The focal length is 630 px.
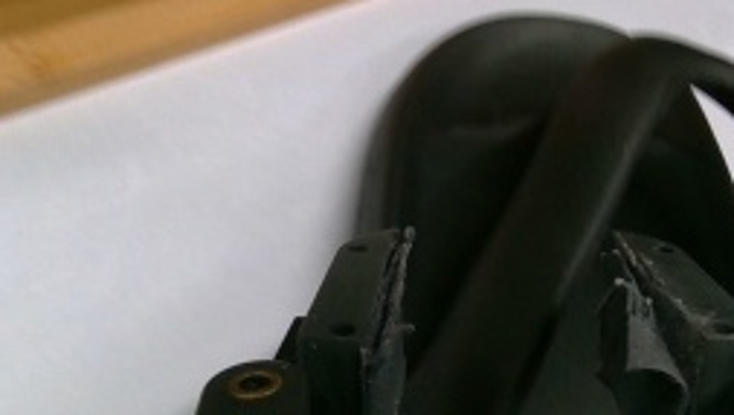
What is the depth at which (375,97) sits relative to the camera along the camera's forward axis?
22.1cm

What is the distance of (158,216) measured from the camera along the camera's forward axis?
18.0 centimetres

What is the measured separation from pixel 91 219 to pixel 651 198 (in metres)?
0.173

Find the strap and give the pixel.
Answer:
(593, 91)

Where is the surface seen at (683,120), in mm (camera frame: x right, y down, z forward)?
(120, -33, 228)

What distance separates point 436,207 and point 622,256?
0.301ft

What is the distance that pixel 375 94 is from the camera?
222 millimetres

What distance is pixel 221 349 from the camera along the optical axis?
15.7 cm

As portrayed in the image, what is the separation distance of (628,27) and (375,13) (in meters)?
0.114

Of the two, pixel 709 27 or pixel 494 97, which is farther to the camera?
pixel 709 27

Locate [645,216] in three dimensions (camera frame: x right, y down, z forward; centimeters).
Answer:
(9.4, 0.3, 20.4)

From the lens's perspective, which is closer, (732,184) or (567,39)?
(732,184)

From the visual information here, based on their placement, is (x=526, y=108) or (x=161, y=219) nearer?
(x=161, y=219)

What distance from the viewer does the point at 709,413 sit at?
0.070 metres

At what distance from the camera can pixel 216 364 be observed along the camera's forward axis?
0.155 m

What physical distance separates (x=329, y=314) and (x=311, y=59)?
0.539ft

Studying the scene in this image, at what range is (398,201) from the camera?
0.614ft

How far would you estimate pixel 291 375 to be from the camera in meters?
0.072
